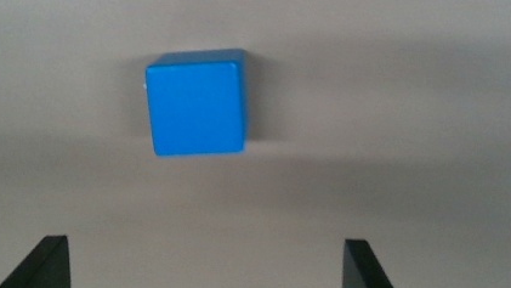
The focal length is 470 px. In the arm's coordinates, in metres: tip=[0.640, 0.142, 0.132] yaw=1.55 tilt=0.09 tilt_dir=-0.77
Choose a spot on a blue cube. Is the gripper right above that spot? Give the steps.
Blue cube: pixel (197, 105)
Going straight down, the gripper lands at: (230, 159)
Offset right in the image ≈ -0.018 m
Offset up in the image ≈ 0.031 m
Image right, in the arm's axes = (cos(yaw), sin(yaw)) = (cos(1.55), sin(1.55)) = (0.021, 1.000)
Image up, in the arm's axes = (-sin(yaw), cos(yaw)) = (-1.000, 0.021)
Move = offset right · image right + offset up · image up = -0.018 · (0.021, 1.000) + 0.031 · (-1.000, 0.021) = (-0.031, -0.017) m
New position = tip + move = (0.640, 0.142) + (-0.031, -0.017) = (0.609, 0.125) m
Length of the move = √((-0.031)² + (-0.017)²) = 0.035 m
Lined up (within 0.02 m)? 0.035 ≥ 0.02, so no
